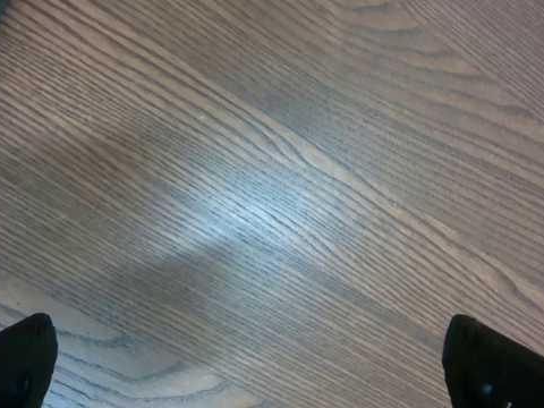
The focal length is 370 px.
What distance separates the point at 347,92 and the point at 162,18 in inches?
5.11

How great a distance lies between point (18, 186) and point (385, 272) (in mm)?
238

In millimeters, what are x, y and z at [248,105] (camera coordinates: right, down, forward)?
(-15, -63, 236)

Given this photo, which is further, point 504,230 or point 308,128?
point 504,230

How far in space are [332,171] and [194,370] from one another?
0.154m

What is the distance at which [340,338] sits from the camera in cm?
25.0

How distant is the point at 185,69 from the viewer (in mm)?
225

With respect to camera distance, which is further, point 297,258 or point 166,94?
point 297,258

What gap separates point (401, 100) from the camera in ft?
0.887

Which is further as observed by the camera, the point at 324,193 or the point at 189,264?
the point at 324,193

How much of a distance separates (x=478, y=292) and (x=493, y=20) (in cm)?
21.1

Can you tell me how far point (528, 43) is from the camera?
0.308m

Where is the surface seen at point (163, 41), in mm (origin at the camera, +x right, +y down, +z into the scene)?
(-67, -100, 222)

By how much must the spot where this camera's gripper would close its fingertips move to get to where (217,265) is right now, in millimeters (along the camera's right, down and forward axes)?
(-26, 4, 132)

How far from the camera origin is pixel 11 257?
0.193 m

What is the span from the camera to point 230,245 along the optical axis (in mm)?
230

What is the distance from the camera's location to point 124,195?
0.695 ft

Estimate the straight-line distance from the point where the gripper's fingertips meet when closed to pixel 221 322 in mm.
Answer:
139

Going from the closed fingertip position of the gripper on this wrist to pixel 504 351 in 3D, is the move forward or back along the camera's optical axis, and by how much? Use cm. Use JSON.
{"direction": "back", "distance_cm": 1.9}

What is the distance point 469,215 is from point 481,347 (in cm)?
23.0

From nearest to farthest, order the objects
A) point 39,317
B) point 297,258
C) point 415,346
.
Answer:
point 39,317 → point 297,258 → point 415,346

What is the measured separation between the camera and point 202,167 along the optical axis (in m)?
0.226

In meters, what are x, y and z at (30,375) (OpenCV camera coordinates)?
(-0.056, 0.040, 0.081)

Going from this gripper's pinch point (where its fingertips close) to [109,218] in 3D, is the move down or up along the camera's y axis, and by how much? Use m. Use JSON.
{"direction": "up", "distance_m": 0.026}

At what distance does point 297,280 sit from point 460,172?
0.149 m

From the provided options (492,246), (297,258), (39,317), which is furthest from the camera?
(492,246)

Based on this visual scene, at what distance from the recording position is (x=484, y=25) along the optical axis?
0.969 feet
